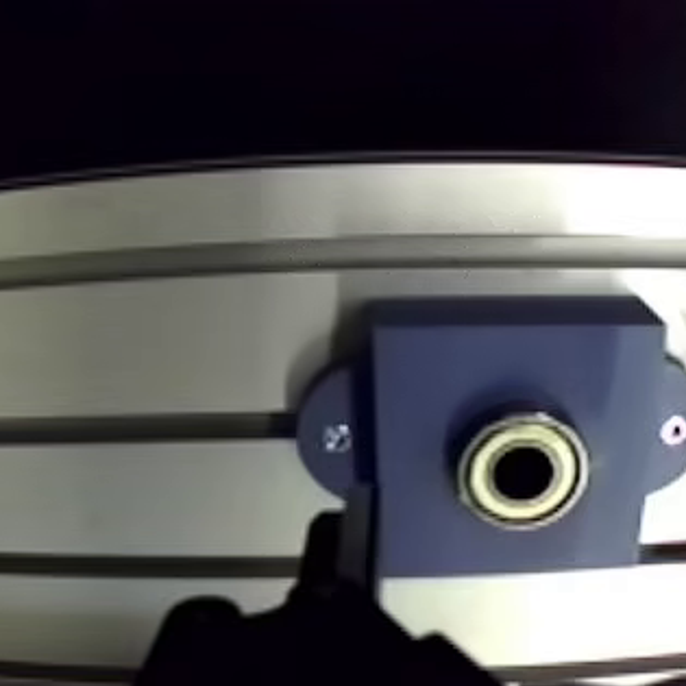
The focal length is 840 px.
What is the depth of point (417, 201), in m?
0.21
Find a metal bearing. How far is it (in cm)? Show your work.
Location: (523, 456)
Endpoints: (458, 470), (586, 470)
Span in the image = 586 − 458 = 128 px
Physical span ≈ 3.4 cm
Distance = focal length × physical span / span in the image = 840 × 3.4 / 128 = 22.3 cm
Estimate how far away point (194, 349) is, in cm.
23.0
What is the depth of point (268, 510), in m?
0.25
